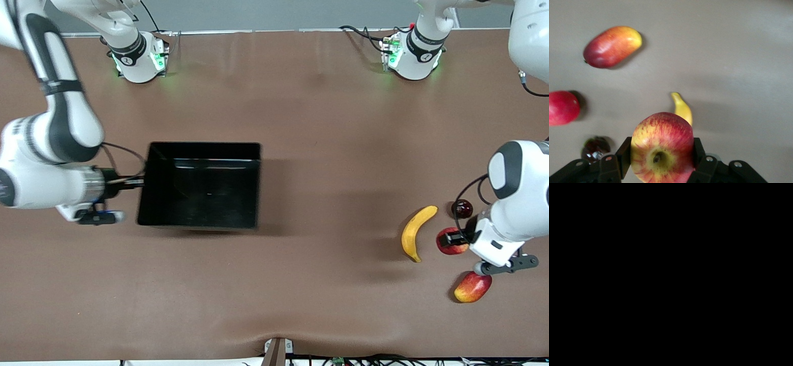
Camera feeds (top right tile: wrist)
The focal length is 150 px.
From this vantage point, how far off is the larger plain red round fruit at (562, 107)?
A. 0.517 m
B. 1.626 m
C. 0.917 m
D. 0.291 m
D
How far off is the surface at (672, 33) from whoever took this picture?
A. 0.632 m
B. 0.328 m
B
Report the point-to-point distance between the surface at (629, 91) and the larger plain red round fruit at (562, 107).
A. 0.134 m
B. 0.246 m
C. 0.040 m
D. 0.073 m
A
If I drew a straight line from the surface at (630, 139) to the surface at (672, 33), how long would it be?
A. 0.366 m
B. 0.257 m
B
